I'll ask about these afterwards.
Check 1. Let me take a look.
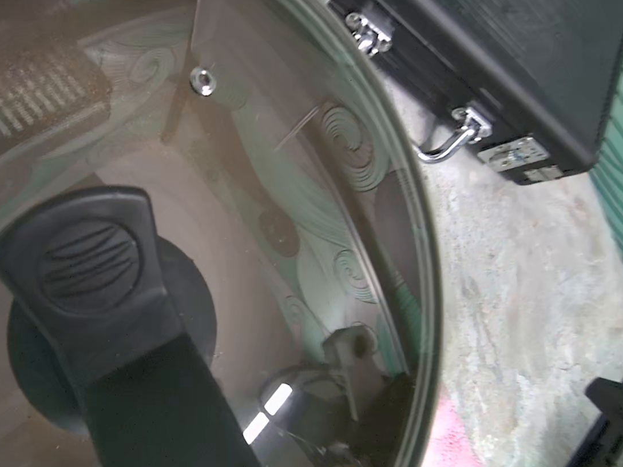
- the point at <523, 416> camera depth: 37.8 cm
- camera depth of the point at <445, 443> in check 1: 32.8 cm
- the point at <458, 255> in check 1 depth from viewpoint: 34.9 cm
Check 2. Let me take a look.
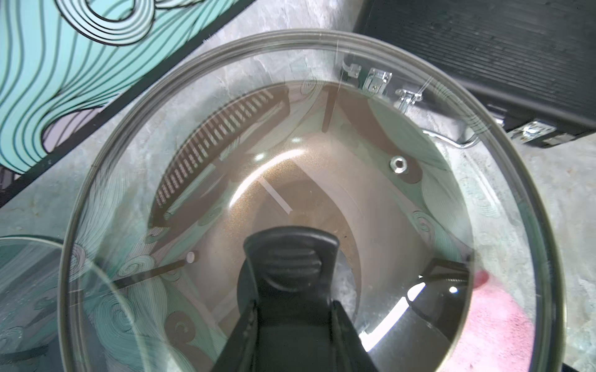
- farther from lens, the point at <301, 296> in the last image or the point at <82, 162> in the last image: the point at <82, 162> in the last image
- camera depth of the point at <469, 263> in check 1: 35.6 cm
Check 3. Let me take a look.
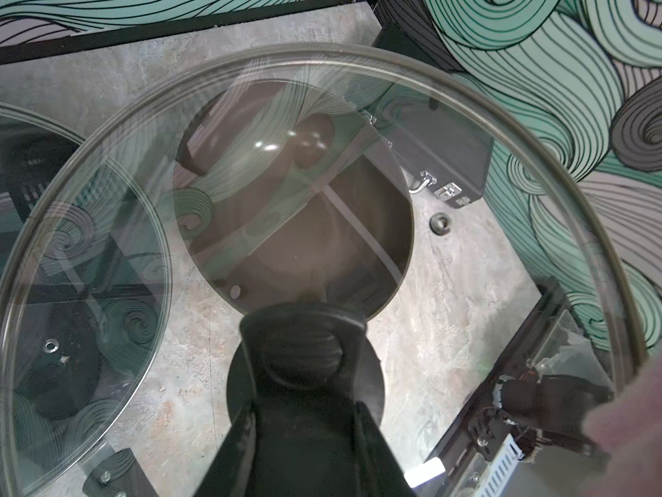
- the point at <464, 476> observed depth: 43.8 cm
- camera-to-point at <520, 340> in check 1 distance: 38.3 cm
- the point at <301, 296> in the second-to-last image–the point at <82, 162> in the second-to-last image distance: 40.8 cm
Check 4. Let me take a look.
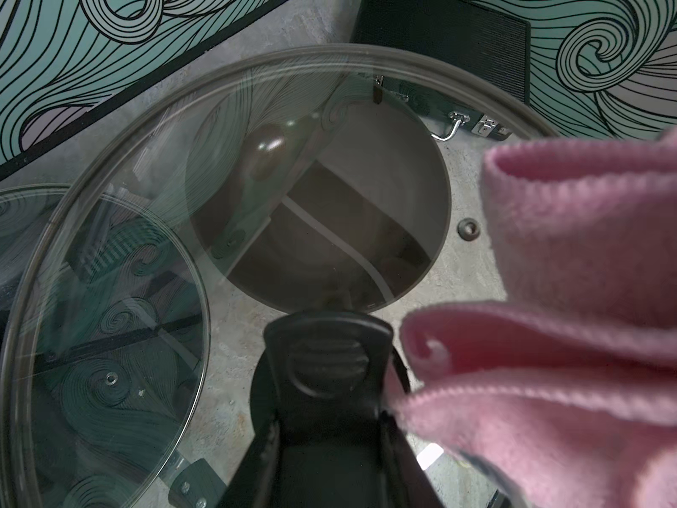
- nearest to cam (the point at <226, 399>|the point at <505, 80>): the point at <226, 399>
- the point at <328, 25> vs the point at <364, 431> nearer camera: the point at <364, 431>
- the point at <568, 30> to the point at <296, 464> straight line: 71.1 cm
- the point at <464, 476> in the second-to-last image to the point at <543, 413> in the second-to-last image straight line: 14.5 cm
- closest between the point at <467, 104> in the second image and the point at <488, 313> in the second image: the point at <467, 104> in the second image
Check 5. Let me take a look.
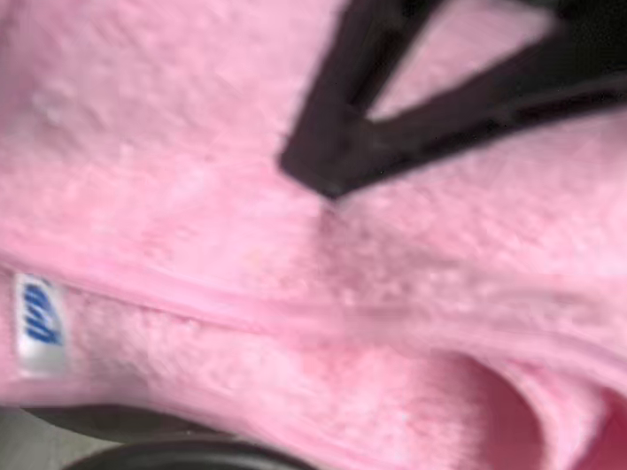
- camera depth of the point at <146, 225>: 10.1 cm
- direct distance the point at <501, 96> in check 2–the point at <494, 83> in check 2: 1.8 cm
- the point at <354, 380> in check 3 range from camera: 8.4 cm
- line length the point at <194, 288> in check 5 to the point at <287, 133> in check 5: 3.0 cm
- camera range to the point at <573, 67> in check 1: 33.1 cm
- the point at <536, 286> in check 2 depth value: 12.6 cm
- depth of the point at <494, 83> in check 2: 24.1 cm
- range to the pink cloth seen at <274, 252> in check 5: 10.8 cm
